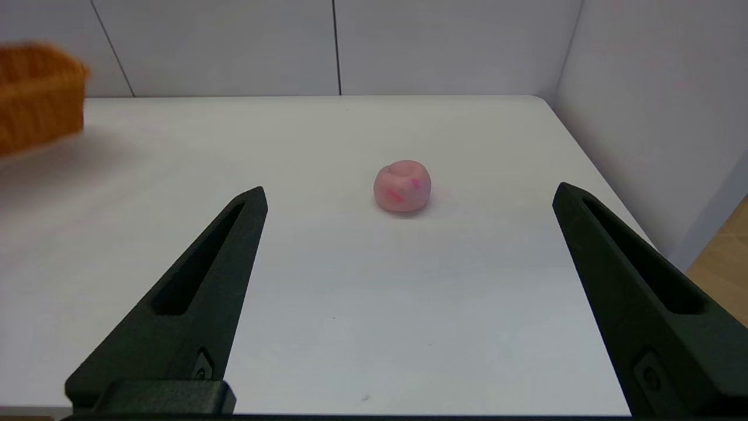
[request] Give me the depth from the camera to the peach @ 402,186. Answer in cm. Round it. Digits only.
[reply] 39
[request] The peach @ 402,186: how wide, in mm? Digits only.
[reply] 61
